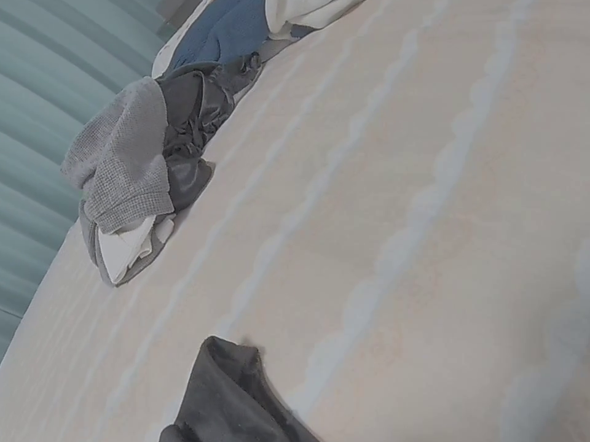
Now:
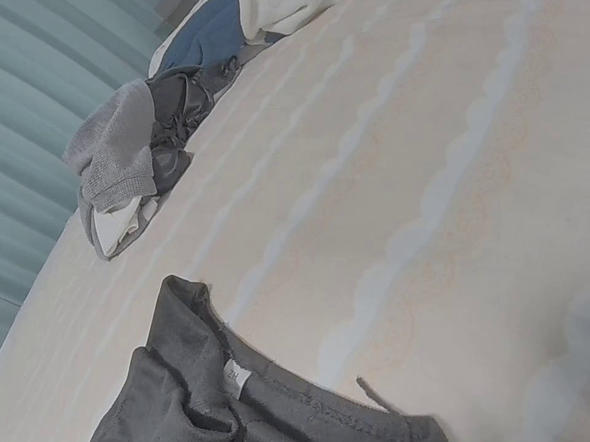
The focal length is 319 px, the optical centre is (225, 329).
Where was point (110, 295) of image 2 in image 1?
[120, 333]
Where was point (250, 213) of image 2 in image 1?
[313, 252]
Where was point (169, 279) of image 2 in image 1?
[210, 343]
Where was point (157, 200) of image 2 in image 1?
[173, 219]
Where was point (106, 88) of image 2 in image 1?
[107, 92]
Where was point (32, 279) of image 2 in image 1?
[31, 292]
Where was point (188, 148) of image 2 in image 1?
[207, 157]
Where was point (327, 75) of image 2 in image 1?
[390, 76]
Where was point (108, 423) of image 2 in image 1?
out of view
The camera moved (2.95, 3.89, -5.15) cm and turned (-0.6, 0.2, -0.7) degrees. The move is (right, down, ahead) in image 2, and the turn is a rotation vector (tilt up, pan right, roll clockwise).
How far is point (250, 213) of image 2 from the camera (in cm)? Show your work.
Match in image 1: (313, 252)
Lens distortion: small
With the camera's turn undone = (313, 252) rotated by (0.6, -0.2, 0.7) degrees = (313, 250)
Disparity in x = 313 - 250 = 63 px
Pixels from centre = 313 - 225 = 88 px
Depth = (focal length · move right - pixels from centre · move ahead) / disparity = (319 · 2.95 - 88 · (-5.15)) / 63 = (941.05 - (-453.2)) / 63 = 1394.25 / 63 = 22.1 cm
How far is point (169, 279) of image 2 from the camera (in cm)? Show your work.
Match in image 1: (210, 343)
Lens distortion: small
With the camera's turn undone = (210, 343) rotated by (0.6, -0.2, 0.7) degrees = (209, 339)
Disparity in y = 339 - 279 = 60 px
Pixels from centre = 339 - 329 = 10 px
Depth = (focal length · move down - pixels from centre · move ahead) / disparity = (319 · 3.89 - 10 · (-5.15)) / 60 = (1240.91 - (-51.5)) / 60 = 1292.41 / 60 = 21.5 cm
